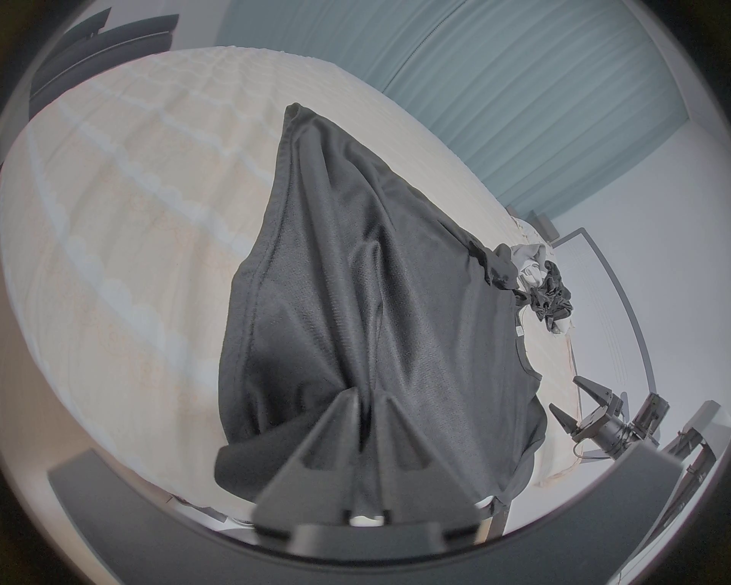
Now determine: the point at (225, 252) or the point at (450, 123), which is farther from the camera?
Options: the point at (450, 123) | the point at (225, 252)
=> the point at (450, 123)
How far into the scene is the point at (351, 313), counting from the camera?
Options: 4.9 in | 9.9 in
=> 4.9 in
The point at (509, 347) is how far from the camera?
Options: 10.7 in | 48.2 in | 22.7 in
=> 10.7 in
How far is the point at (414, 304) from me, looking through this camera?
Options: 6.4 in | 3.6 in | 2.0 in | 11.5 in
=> 6.4 in
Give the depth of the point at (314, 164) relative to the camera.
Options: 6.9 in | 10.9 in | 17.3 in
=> 6.9 in
